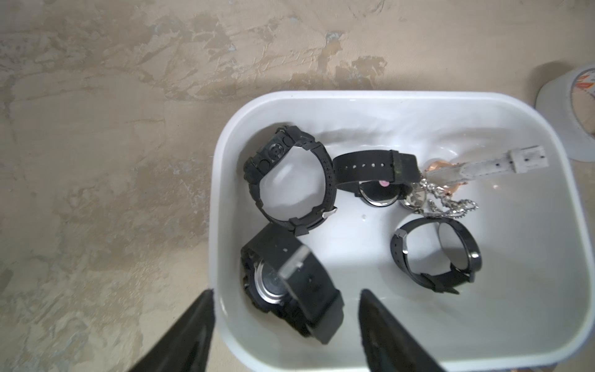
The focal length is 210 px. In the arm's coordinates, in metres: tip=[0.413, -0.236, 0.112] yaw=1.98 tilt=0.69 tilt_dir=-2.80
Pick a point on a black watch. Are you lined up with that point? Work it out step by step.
Black watch: pixel (289, 279)
Where the gripper would land if lowered straight down: (286, 288)
Gap right in the picture ~ 0.002 m
Gap up in the picture ~ 0.005 m
Picture right, in the arm's axes = (cos(yaw), sin(yaw)) = (cos(1.98), sin(1.98)) = (-0.398, 0.917)
Picture up, in the arm's axes = (-sin(yaw), cos(yaw)) = (-0.917, -0.398)
Move = gap right * picture right + gap up * picture up = 0.002 * (-0.398, 0.917) + 0.005 * (-0.917, -0.398) = (-0.005, 0.000) m
Target = tip + move = (0.413, -0.236) + (-0.005, 0.000) = (0.408, -0.236) m
Distance to move = sqrt((-0.005)**2 + 0.000**2) = 0.005 m
Lined up (within 0.02 m)? 0.005 < 0.02, so yes
